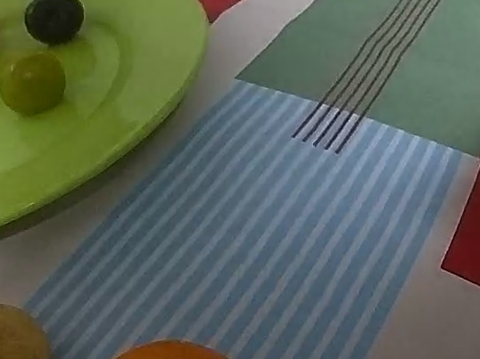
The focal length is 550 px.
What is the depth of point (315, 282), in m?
0.16
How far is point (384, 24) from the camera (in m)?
0.24
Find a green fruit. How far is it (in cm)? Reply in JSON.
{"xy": [30, 86], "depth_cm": 21.9}
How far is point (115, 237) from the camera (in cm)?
18.3
